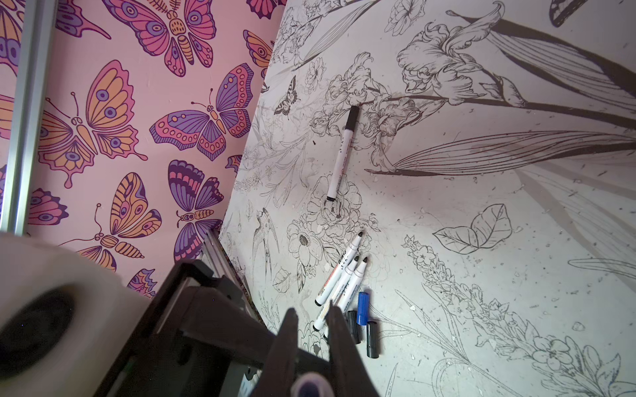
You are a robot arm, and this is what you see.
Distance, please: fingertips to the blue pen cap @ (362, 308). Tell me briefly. Estimated at 21.1cm.
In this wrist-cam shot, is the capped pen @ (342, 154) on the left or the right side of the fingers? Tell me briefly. Hmm, right.
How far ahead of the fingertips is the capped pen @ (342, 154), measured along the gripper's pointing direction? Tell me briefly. That'd be 26.1cm.
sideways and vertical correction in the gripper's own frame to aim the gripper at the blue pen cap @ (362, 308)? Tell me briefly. Move the gripper 6.5cm to the right and 15.7cm down.
